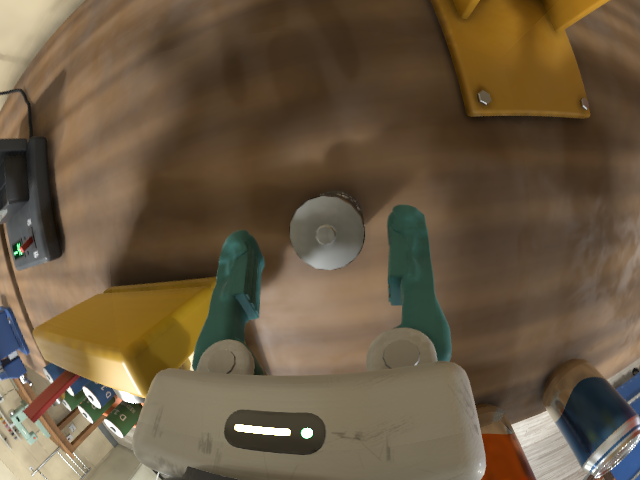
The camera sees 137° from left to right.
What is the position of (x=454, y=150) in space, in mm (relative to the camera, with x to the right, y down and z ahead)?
(87, -58, 152)

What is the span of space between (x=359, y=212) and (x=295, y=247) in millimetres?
33

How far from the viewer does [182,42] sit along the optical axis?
15.6cm

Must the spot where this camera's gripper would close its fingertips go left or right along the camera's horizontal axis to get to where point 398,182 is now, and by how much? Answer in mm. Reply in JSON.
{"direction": "right", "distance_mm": 49}

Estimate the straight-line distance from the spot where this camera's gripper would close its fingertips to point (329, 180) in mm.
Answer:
58

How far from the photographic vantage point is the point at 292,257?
0.183 meters

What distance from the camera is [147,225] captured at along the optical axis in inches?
7.68

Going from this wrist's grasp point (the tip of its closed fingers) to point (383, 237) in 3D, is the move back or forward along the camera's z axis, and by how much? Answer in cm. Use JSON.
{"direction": "forward", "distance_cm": 4.8}

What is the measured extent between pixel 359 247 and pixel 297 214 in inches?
1.20

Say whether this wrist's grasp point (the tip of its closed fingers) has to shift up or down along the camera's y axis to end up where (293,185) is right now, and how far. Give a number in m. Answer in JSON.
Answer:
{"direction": "up", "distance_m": 0.035}

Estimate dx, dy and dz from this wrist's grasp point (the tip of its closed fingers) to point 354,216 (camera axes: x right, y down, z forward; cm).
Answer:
(1.4, -0.9, -1.0)

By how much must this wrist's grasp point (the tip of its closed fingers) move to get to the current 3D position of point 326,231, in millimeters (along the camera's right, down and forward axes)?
(2, -3, -10)

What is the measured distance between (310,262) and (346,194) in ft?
0.162

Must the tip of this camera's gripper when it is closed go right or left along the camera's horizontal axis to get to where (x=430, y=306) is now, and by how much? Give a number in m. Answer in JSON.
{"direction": "right", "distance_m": 0.031}

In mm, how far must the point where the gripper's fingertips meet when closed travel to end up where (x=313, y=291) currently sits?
74

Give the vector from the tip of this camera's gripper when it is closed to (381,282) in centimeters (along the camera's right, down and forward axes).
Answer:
(4.1, 3.0, 5.5)

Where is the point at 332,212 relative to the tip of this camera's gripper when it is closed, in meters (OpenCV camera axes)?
(0.004, -0.011, -0.009)

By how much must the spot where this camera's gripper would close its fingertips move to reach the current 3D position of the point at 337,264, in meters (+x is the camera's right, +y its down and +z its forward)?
(0.007, 0.012, -0.004)

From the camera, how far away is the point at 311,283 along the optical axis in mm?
185

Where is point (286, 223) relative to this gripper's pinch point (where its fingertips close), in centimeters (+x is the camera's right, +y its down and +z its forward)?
(-2.3, -1.0, 5.5)
